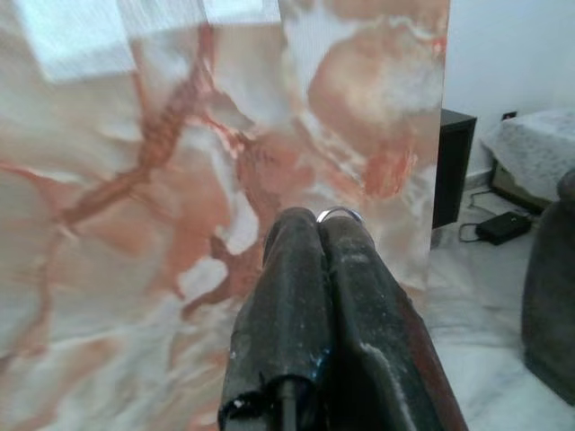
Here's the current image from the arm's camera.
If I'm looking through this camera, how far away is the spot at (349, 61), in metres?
0.196 meters.
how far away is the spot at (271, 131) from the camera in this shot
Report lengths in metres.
0.192 meters.
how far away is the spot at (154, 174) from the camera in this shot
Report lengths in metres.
0.173 meters.
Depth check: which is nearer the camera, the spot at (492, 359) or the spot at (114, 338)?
The spot at (114, 338).
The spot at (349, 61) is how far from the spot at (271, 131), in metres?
0.058 meters.
